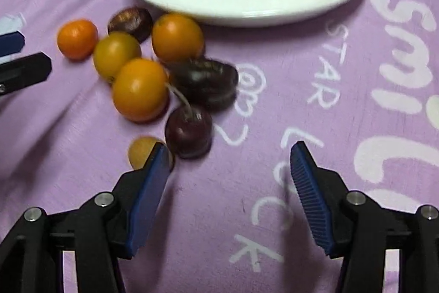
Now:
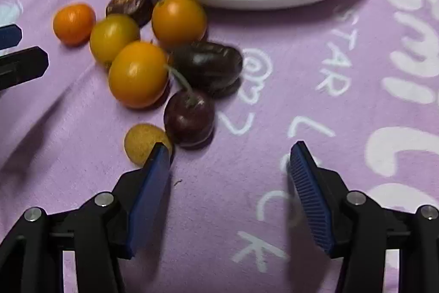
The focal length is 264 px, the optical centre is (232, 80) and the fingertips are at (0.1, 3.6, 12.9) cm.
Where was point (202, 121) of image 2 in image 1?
[200, 133]
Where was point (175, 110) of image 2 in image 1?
[175, 124]
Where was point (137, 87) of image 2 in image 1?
[139, 101]
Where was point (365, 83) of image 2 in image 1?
[354, 95]
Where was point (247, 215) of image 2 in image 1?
[242, 219]
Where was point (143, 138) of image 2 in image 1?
[146, 148]
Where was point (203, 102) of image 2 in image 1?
[200, 116]
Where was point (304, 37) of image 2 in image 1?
[297, 52]
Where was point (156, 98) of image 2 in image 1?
[157, 112]
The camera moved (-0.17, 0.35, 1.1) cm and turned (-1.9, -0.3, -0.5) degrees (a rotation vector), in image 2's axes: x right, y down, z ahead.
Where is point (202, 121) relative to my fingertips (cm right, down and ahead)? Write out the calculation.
Same point in image 1: (200, 133)
Lens distortion: small
Corrected for the turn = (200, 133) rotated by (1.9, 0.3, 0.5) degrees = (201, 124)
Shift in y = 124 − 121 = 3 px, too small to triangulate
Depth by eye ≈ 13.0 cm
Right of the camera = (x − centre x) × depth ÷ focal length = (202 − 232) × 13.0 ÷ 264 = -1.5 cm
Down from the camera = (y − centre y) × depth ÷ focal length = (121 − 80) × 13.0 ÷ 264 = 2.0 cm
Offset = (right, down, depth) − fingertips = (-1.5, 2.0, 13.0) − (0.1, 3.6, 12.9) = (-1.6, -1.6, 0.1) cm
Would closing now pinch that exact spot? maybe
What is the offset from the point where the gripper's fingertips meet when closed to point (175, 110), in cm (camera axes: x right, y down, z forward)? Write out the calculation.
Same point in image 1: (175, 124)
Lens distortion: small
Corrected for the turn = (175, 124) rotated by (1.9, 0.3, 0.5) degrees = (176, 115)
Shift in y = 115 − 110 = 5 px, too small to triangulate
Depth by eye ≈ 13.1 cm
Right of the camera = (x − centre x) × depth ÷ focal length = (175 − 232) × 13.1 ÷ 264 = -2.8 cm
Down from the camera = (y − centre y) × depth ÷ focal length = (110 − 80) × 13.1 ÷ 264 = 1.5 cm
Offset = (right, down, depth) − fingertips = (-2.8, 1.5, 13.1) − (0.1, 3.6, 12.9) = (-2.9, -2.1, 0.2) cm
Would closing now pinch that exact spot? no
